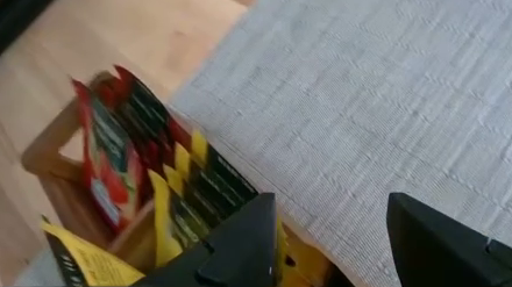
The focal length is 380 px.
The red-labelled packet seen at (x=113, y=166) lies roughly 0.128 meters from the fingertips.
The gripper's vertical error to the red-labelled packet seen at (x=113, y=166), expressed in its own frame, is 0.020 meters down.
